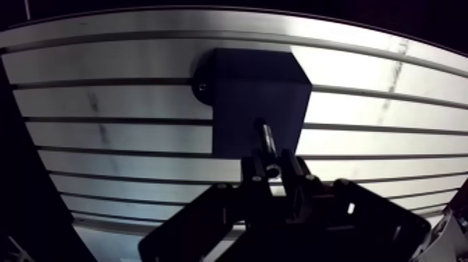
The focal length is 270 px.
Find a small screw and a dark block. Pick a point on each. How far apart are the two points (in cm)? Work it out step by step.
Small screw: at (202, 88), depth ≈ 25.6 cm
Dark block: at (244, 91), depth ≈ 19.4 cm
Gap in the image plane ≈ 3.8 cm
Depth gap = 25.6 − 19.4 = 6.2 cm
Distance = √(gap in the image plane² + depth gap²) = √(3.8² + 6.2²) = 7.3 cm
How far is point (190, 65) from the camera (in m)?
0.254
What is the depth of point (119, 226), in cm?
42.6
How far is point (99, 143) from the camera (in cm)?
31.4
